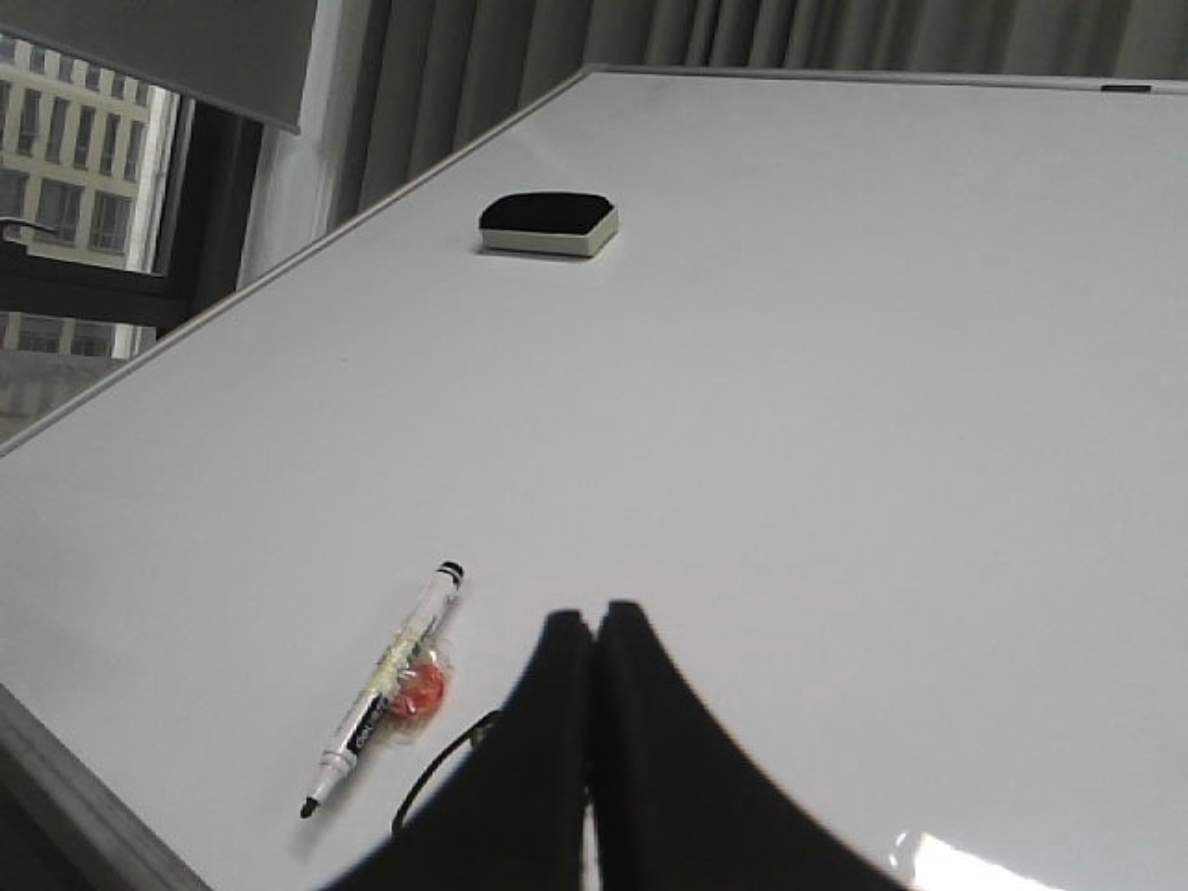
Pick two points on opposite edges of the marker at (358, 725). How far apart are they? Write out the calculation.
True span ≈ 13.4 cm
Endpoints: (302, 817), (457, 565)
Apparent span = √((457 - 302)² + (817 - 565)²) = 296 px
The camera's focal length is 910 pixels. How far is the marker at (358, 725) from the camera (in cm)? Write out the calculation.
Distance from the camera = focal length × true span / apparent span = 910 × 13.4 / 296 = 41.2 cm
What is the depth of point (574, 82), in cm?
94.7
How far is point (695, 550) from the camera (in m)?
0.461
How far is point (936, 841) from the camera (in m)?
0.338
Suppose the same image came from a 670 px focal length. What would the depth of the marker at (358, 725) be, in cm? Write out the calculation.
Distance from the camera = focal length × true span / apparent span = 670 × 13.4 / 296 = 30.3 cm
